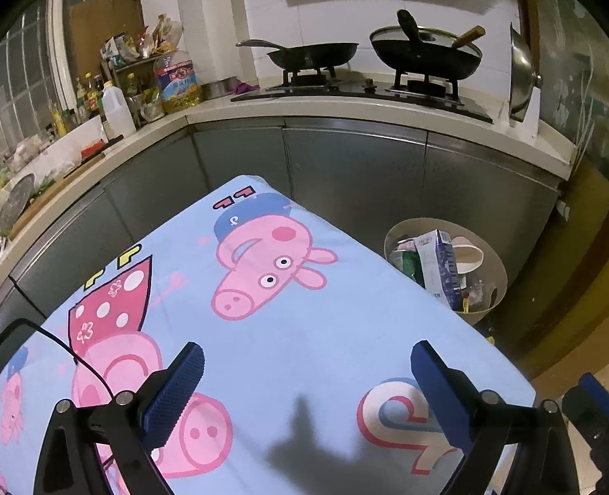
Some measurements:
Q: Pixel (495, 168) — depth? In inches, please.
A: 17 inches.
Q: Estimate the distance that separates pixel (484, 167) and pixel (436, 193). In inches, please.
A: 6 inches.
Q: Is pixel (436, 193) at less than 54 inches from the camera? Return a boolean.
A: True
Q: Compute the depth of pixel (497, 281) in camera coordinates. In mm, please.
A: 325 millimeters.
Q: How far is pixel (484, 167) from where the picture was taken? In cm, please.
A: 45 centimeters.
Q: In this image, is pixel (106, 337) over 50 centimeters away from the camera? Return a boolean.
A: False
